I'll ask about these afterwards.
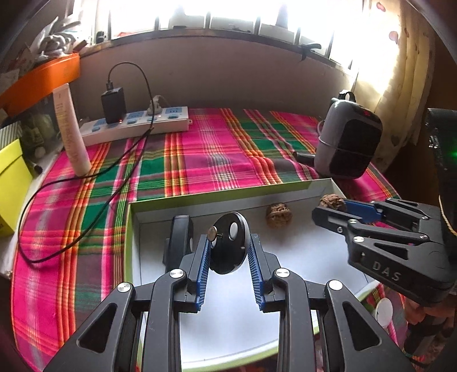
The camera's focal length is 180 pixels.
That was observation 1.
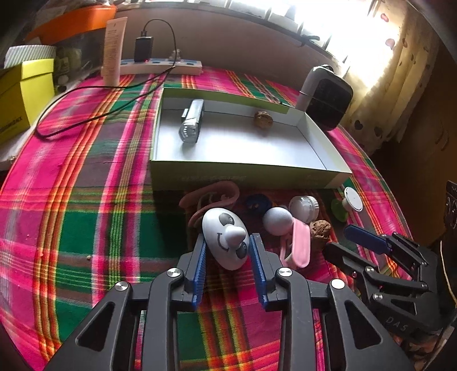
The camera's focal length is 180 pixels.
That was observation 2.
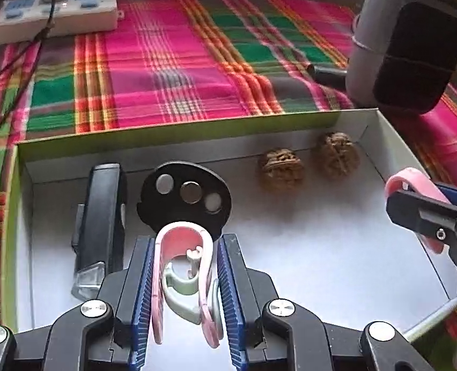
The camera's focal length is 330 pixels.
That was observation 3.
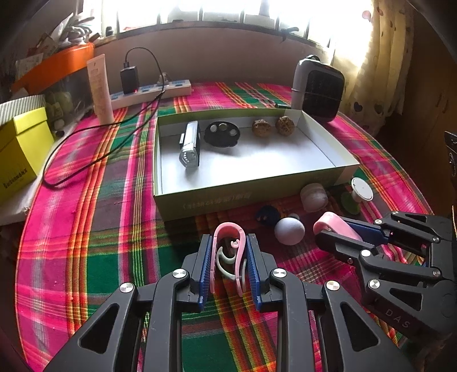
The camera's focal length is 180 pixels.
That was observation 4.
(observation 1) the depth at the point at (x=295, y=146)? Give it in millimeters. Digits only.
317
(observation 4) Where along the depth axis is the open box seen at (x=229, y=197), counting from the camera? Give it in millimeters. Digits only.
148
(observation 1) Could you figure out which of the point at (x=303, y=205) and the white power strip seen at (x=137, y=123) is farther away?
white power strip seen at (x=137, y=123)
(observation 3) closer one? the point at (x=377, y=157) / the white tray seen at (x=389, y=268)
white tray seen at (x=389, y=268)
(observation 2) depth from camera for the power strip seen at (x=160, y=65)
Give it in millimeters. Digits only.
300
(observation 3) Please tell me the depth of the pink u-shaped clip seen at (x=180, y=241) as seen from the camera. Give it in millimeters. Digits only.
120
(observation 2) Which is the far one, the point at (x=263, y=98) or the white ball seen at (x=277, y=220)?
point at (x=263, y=98)
